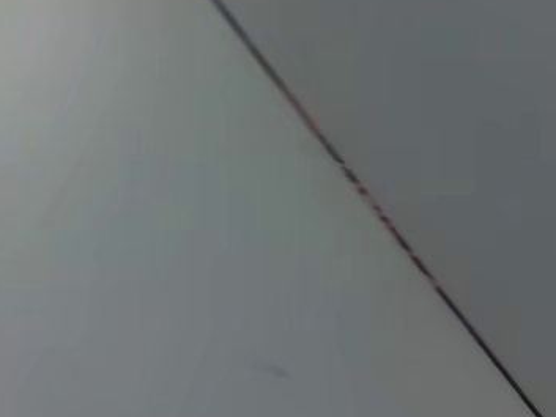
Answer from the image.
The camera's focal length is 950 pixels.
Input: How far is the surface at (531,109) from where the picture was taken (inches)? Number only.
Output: 32.8
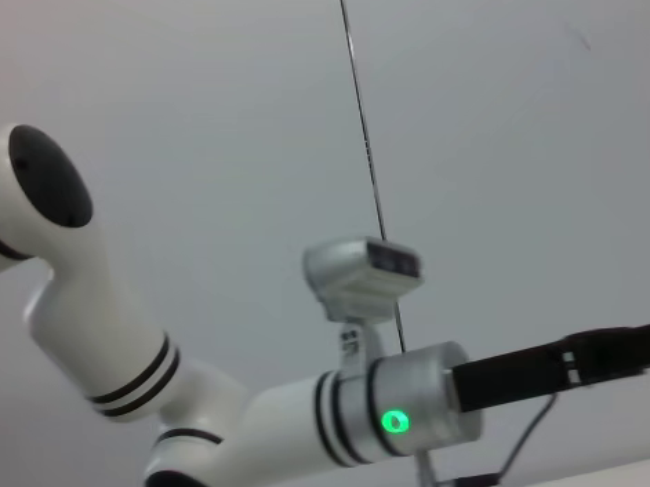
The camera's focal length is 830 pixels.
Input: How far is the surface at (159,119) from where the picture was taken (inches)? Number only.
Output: 32.3
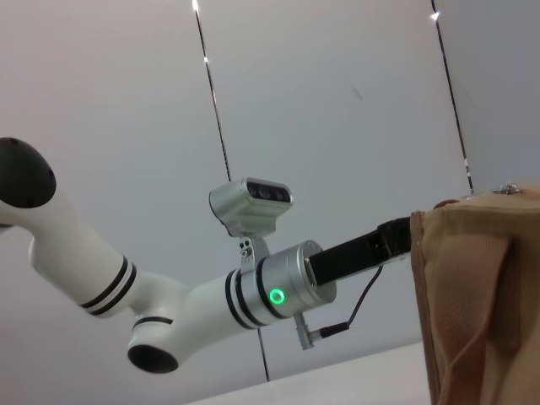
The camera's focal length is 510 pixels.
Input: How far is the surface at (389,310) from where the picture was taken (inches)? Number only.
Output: 33.4
